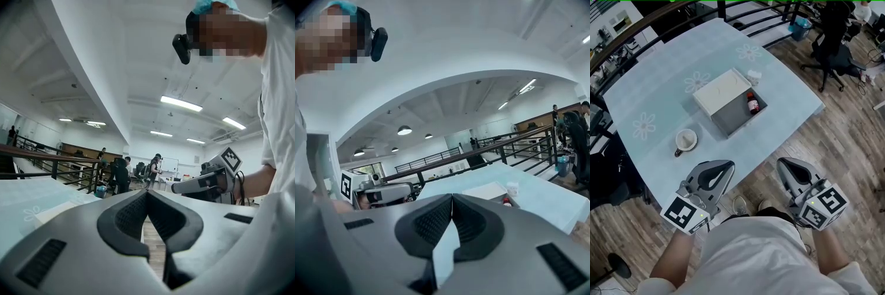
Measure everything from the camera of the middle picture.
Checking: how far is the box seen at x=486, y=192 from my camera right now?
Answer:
44.0 cm
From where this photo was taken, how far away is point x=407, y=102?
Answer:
358.5 cm
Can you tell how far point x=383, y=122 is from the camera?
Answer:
422.6 cm
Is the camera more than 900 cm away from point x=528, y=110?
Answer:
No
